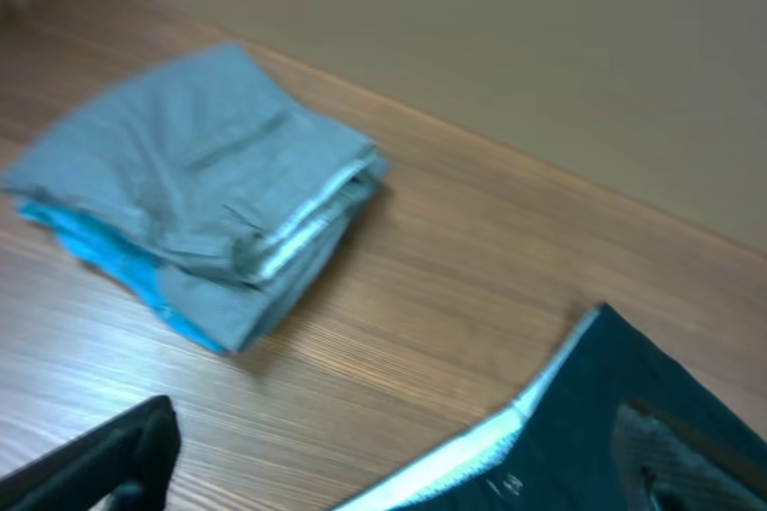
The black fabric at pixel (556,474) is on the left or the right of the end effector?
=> Right
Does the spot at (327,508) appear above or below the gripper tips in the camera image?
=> Below
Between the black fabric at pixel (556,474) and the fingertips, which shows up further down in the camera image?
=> The black fabric at pixel (556,474)
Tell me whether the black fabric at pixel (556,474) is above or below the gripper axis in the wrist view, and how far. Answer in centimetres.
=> 30.4 centimetres down
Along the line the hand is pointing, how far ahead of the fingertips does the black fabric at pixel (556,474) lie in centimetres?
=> 22.8 centimetres
